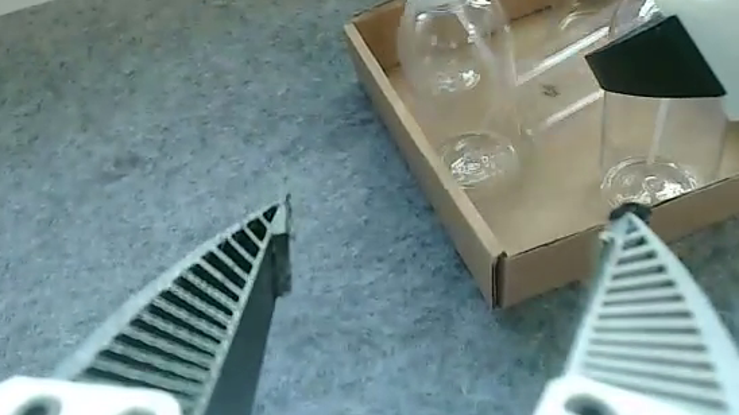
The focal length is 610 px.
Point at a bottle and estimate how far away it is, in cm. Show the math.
Position in the image: (456, 53)
Edge pixels: (397, 42), (506, 17)
Span in pixels = √((506 - 397)² + (42 - 17)²) = 112 px
Physical span ≈ 4.1 cm
Distance = focal length × physical span / span in pixels = 610 × 4.1 / 112 = 22.3 cm
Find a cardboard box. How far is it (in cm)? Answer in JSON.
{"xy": [545, 255], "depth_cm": 20.8}
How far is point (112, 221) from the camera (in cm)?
30.5
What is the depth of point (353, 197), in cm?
28.4
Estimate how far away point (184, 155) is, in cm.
32.6
